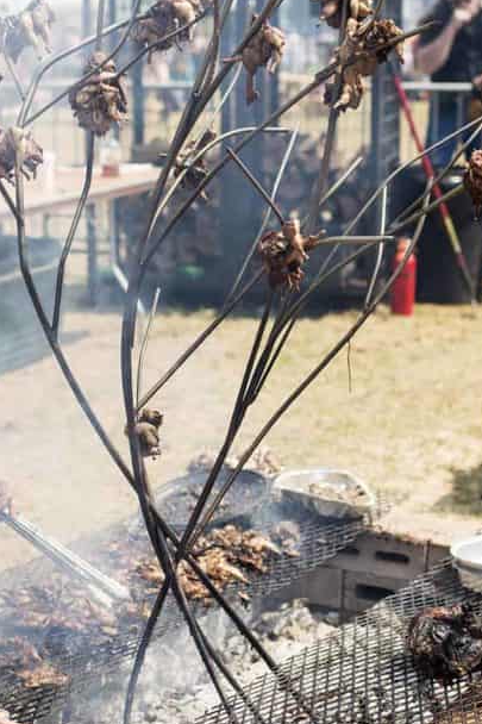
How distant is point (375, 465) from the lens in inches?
257

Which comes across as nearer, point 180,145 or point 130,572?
point 180,145

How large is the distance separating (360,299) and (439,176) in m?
7.65

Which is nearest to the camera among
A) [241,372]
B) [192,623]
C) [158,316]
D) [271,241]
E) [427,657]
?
[271,241]

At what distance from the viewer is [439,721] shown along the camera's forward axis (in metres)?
3.06

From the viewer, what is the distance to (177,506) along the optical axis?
4297 mm

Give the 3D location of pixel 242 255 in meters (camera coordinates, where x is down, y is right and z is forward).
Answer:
(-0.78, 0.01, 10.05)

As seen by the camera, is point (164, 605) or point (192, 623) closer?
point (192, 623)

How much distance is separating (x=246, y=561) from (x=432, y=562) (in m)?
0.62

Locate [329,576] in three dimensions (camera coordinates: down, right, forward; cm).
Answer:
(68, 28, 441)

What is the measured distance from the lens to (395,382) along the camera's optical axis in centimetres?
808

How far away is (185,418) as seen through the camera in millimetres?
7195

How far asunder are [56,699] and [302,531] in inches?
50.8

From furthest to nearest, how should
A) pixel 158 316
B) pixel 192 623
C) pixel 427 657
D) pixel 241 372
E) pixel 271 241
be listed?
1. pixel 158 316
2. pixel 241 372
3. pixel 427 657
4. pixel 192 623
5. pixel 271 241

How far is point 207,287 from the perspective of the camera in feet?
33.4

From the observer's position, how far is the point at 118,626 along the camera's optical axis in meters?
3.54

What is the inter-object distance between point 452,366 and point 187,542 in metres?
5.94

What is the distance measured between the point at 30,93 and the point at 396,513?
2371mm

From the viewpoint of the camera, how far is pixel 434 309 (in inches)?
399

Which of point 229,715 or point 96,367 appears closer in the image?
point 229,715

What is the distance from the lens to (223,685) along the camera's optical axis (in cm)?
365

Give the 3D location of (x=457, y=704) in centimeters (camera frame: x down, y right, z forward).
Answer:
(77, 49, 314)

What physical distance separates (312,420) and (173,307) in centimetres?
317
